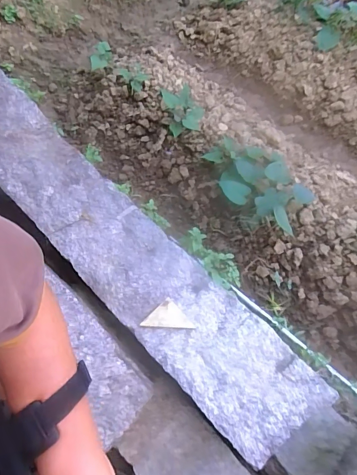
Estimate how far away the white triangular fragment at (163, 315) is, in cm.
82.6
